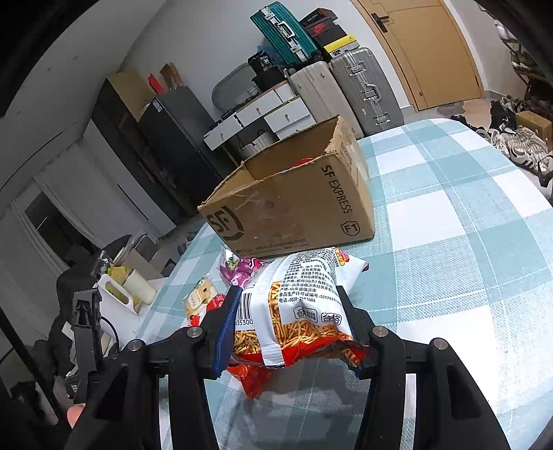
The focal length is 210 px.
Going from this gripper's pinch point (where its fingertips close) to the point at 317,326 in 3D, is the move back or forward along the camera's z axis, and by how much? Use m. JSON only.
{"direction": "back", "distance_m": 0.042}

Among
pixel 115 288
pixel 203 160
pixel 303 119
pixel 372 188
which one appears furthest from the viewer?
pixel 203 160

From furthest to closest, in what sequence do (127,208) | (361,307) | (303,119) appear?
1. (127,208)
2. (303,119)
3. (361,307)

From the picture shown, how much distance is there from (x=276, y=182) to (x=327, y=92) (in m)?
1.62

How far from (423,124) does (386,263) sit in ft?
1.29

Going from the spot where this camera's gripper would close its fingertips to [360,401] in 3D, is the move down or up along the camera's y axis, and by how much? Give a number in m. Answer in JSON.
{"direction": "down", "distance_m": 0.093}

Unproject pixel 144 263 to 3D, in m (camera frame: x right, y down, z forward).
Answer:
(-1.114, 0.187, 1.389)

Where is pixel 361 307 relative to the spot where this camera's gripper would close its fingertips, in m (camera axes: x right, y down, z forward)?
(0.072, 0.030, 0.063)

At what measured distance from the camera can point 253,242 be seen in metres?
0.31

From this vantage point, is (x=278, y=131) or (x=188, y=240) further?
(x=188, y=240)

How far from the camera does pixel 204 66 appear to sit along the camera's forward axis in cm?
184.3

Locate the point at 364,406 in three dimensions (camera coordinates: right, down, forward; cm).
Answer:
(6.1, 13.1, 12.0)

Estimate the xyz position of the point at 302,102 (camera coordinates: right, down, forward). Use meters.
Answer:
(0.138, -1.136, 1.497)

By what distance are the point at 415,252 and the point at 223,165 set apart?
256.9 centimetres

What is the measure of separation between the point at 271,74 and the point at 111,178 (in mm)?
3573

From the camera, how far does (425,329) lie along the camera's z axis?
13.8cm

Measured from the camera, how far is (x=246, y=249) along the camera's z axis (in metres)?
0.33

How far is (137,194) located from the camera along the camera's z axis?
3.06 metres

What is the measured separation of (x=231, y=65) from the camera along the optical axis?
1802mm

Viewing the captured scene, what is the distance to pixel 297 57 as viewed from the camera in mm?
1238

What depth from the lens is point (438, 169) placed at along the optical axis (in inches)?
9.88

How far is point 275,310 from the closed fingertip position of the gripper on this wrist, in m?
0.04

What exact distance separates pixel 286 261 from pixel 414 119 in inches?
87.54

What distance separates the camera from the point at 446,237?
180mm

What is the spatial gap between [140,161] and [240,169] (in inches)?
130.14

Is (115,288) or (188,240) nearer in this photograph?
(115,288)

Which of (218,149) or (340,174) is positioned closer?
(340,174)
